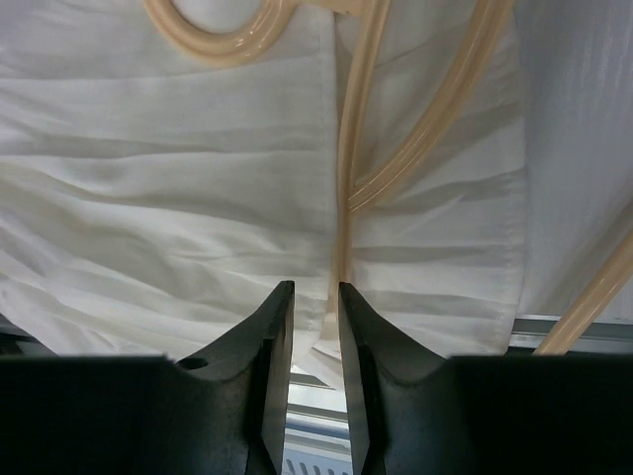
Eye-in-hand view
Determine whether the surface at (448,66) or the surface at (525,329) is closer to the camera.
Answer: The surface at (448,66)
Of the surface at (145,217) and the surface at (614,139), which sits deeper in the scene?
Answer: The surface at (145,217)
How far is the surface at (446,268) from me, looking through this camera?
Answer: 159 mm
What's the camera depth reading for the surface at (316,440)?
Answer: 261 mm
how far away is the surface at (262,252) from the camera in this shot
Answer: 162 mm
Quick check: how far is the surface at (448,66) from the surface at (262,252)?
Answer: 97 mm
